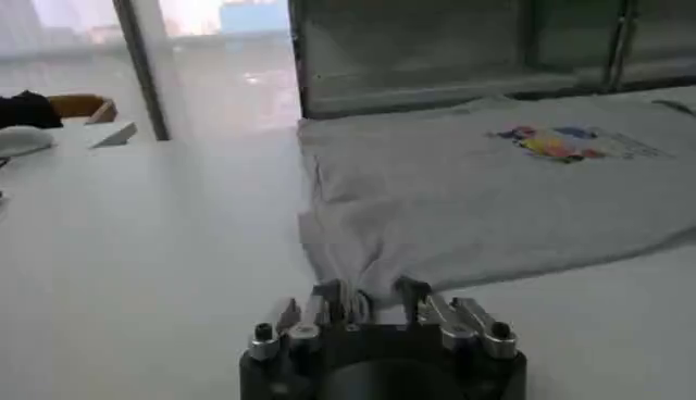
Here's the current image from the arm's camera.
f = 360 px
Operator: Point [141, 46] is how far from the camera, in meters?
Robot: I'd estimate 1.548m.
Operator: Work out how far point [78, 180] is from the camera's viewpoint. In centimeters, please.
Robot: It's 45.5cm away.
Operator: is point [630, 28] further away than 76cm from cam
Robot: yes
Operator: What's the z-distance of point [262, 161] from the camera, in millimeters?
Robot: The camera is 471mm from point [262, 161].
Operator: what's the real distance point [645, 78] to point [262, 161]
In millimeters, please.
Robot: Just about 1414mm.
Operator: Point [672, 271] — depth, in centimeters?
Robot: Point [672, 271] sits about 22.7cm away.
